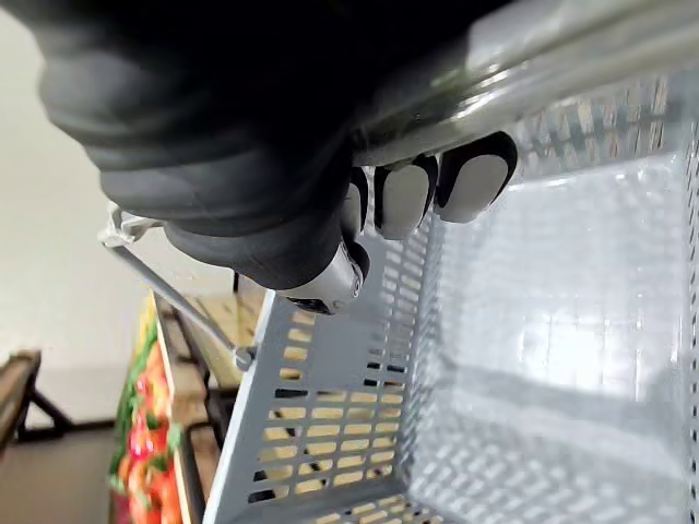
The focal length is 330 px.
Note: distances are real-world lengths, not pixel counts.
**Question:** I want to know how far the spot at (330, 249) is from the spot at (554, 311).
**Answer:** ~25.2 cm.

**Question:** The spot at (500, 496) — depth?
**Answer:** ~25.0 cm.

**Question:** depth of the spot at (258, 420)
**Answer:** ~21.3 cm.

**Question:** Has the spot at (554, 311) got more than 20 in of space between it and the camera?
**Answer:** No.

